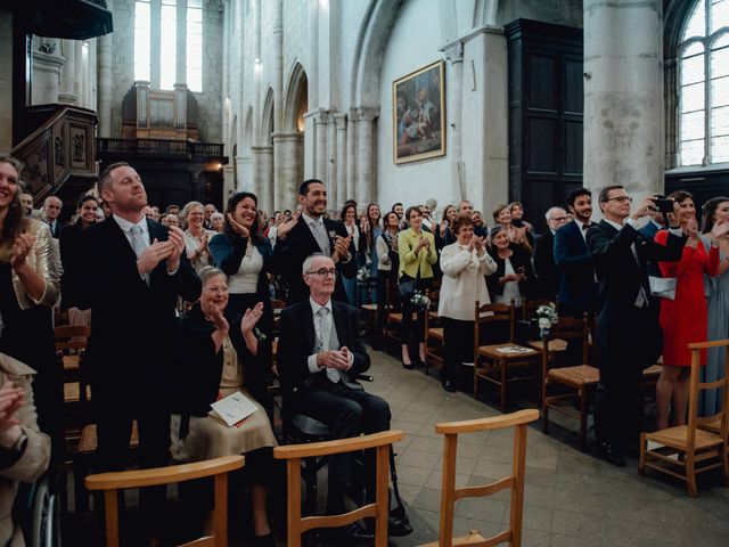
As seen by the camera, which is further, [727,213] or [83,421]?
[727,213]

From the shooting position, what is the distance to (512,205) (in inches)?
272

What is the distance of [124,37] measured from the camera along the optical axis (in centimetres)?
2908

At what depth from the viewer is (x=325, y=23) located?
611 inches

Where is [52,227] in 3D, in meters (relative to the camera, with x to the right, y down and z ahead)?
(-3.68, -0.55, 6.95)

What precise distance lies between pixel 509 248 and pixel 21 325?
472 cm

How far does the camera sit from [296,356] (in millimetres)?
3506

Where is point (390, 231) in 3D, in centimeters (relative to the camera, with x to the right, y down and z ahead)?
(36, -58, 826)

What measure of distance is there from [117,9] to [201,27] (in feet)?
13.3

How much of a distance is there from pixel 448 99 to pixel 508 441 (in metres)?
8.16

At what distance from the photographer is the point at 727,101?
39.3 feet

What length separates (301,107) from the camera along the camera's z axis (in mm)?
20094

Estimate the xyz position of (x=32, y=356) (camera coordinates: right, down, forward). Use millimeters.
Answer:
(-1470, 365, 2604)

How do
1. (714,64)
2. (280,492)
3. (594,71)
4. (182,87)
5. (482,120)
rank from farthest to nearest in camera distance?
1. (182,87)
2. (714,64)
3. (482,120)
4. (594,71)
5. (280,492)

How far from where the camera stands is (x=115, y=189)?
2656mm

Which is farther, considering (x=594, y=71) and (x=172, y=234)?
(x=594, y=71)

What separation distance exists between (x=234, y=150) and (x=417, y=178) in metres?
17.9

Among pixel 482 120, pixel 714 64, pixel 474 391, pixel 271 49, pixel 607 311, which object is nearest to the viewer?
pixel 607 311

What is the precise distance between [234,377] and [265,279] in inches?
48.7

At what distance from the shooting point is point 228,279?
432 centimetres

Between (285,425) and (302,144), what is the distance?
58.9 ft

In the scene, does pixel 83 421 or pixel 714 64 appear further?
pixel 714 64

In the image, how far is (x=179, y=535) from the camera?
10.3 ft
